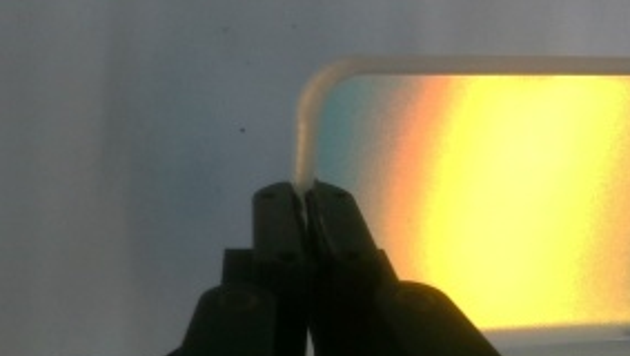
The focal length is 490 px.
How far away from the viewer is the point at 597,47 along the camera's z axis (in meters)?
0.30

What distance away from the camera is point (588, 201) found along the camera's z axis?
0.348ft

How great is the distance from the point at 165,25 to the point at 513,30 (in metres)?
0.18

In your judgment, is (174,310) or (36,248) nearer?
(36,248)

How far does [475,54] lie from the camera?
23.4 centimetres

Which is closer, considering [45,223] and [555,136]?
[555,136]

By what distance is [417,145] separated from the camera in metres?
0.10

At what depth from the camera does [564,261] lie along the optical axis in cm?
10.9

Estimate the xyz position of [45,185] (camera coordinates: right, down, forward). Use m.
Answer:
(-0.075, 0.002, 0.127)

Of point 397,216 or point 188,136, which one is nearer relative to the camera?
point 397,216

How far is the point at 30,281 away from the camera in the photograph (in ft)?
0.42

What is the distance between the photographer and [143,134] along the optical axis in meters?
0.14

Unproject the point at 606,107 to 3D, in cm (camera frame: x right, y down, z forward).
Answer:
(5.6, -1.4, 10.2)

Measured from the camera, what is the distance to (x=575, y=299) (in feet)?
0.36

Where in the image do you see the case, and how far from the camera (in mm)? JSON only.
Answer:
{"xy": [499, 199], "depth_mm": 103}

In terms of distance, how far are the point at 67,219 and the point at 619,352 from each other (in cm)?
14.2

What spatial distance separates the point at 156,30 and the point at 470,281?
110 millimetres
